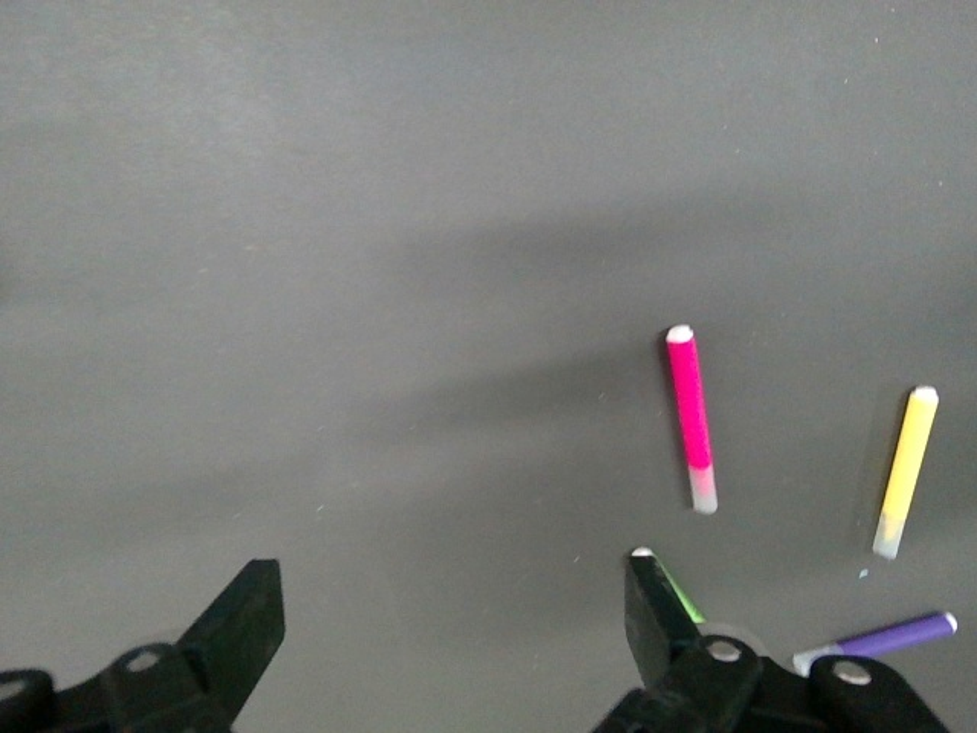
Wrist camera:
Tell me whether the pink marker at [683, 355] is above or below the gripper axis in the wrist view, and how far. In mm, please. Answer: Up: 56 millimetres
The pink marker — left of the gripper or not? (yes/no) Answer: No
If the gripper moves 400 millimetres in the direction it points, is it still short of the pink marker, or not? (yes/no) Answer: No
